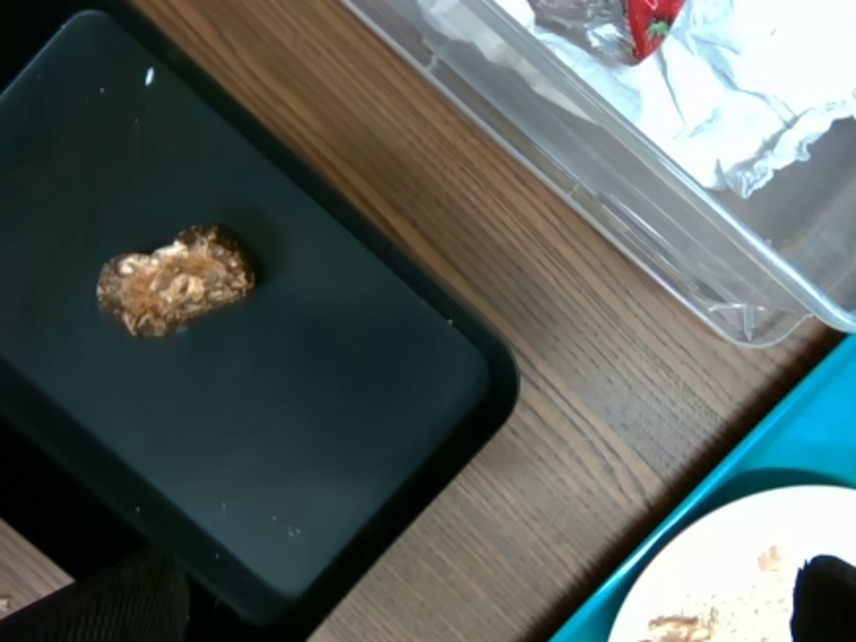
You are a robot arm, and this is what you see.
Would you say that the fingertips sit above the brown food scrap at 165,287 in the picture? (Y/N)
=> N
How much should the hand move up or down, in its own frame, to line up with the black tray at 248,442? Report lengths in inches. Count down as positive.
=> 3.7
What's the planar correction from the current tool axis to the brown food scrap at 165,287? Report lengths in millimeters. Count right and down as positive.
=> [-140, 22]
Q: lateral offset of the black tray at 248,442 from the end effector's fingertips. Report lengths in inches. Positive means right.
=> -4.5
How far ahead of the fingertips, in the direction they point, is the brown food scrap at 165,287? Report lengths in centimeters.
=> 18.6
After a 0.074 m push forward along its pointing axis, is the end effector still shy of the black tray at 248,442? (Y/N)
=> Y
